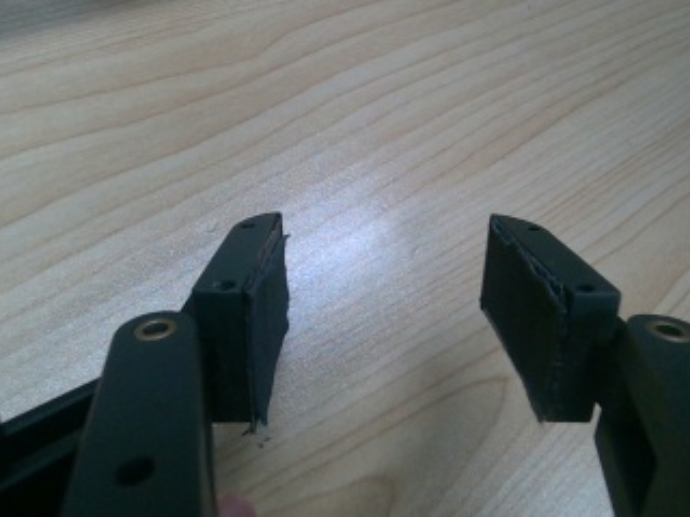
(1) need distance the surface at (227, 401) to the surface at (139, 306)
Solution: 4.4 centimetres
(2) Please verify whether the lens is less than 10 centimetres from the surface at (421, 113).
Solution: no
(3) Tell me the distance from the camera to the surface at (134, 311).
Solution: 11.0 centimetres
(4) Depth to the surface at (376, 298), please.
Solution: 12.4 centimetres
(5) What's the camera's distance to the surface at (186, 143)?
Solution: 13.1 centimetres
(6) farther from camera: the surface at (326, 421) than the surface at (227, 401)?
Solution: yes
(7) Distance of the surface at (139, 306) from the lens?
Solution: 11.0 centimetres
